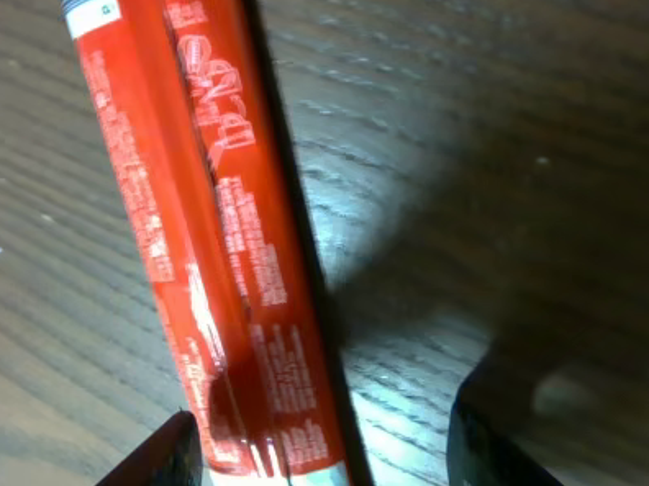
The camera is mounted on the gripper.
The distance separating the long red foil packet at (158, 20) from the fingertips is 8 centimetres.
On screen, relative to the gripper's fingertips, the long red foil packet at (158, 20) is higher.
